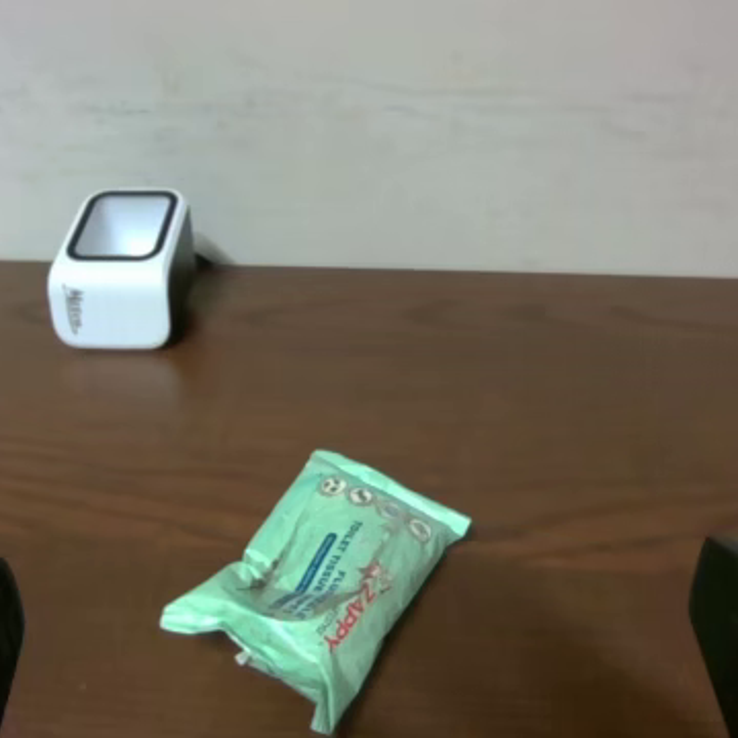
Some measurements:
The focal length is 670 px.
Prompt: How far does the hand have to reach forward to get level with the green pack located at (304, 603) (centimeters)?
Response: Roughly 12.4 cm

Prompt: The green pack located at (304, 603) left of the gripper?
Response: Yep

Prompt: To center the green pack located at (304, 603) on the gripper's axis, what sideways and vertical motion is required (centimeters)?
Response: 1.5 cm left, 11.9 cm down

